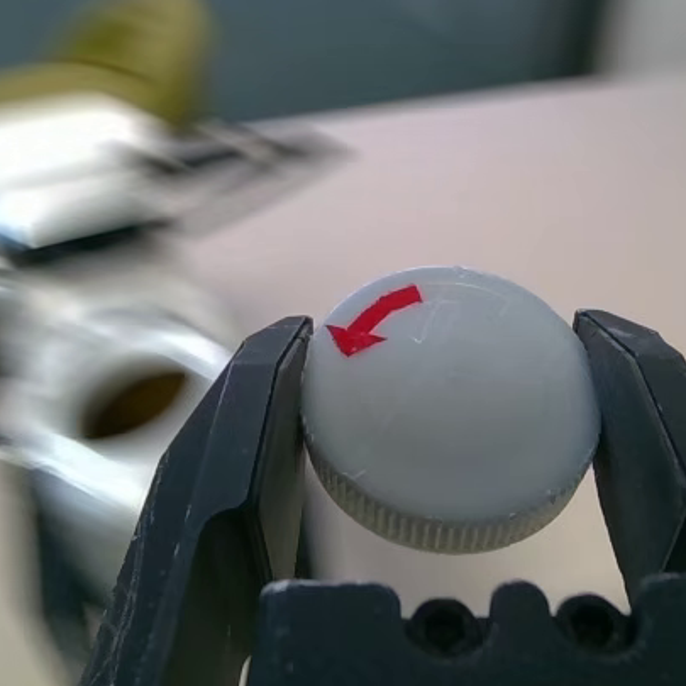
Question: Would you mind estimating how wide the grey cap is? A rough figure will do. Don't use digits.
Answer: five centimetres

